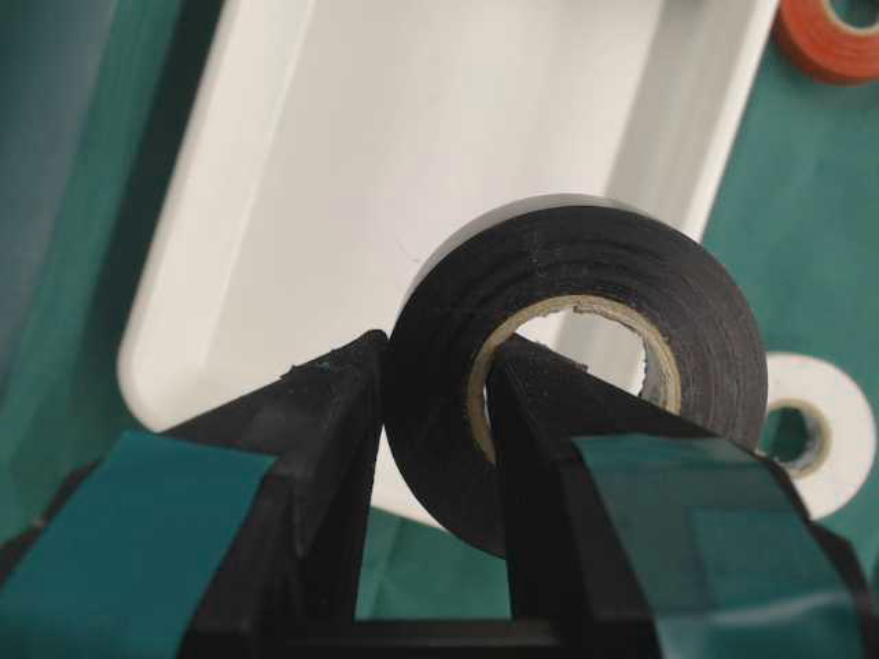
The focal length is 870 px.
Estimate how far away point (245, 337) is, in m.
0.417
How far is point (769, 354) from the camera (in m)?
0.401
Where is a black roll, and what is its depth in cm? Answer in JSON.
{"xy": [599, 250], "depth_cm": 14.2}
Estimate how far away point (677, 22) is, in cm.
40.6
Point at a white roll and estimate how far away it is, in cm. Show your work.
Pixel: (811, 385)
Opposite edges: (801, 354), (849, 500)
Size in the image = √((849 − 801)² + (500 − 354)²) = 154 px
Actual size ≈ 7.0 cm
Distance = focal length × actual size ÷ size in the image = 870 × 7.0 ÷ 154 = 39.5 cm
